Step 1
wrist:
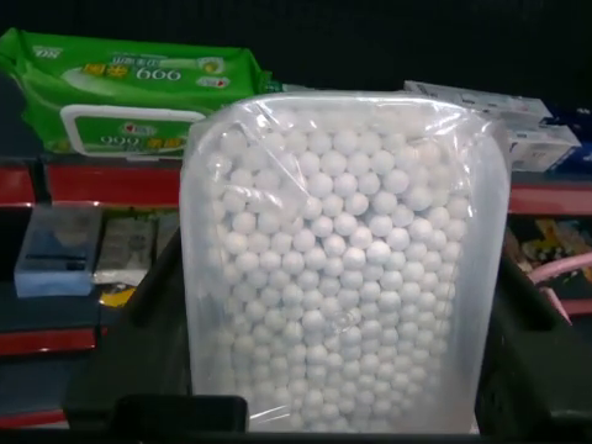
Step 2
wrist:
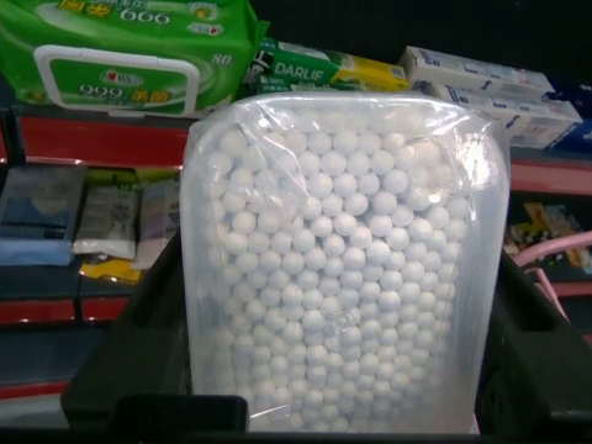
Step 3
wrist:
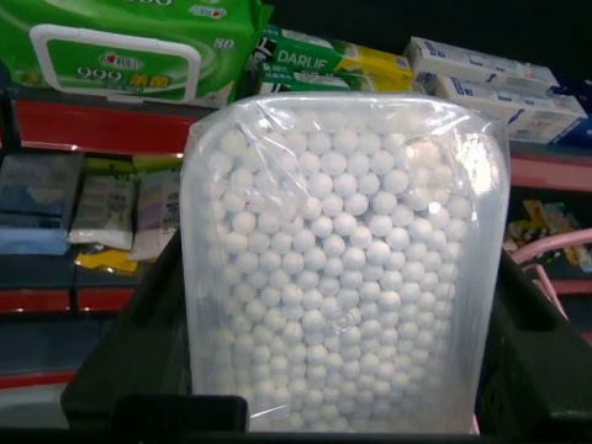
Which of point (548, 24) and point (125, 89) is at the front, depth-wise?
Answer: Point (125, 89)
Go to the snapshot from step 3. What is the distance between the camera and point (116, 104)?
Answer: Around 34.8 cm
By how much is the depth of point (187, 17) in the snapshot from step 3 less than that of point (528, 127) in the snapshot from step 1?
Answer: 21.2 cm
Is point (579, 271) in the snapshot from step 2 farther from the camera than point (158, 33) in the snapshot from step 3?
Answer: Yes
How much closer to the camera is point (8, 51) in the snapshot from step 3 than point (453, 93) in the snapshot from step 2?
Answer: 16.4 cm
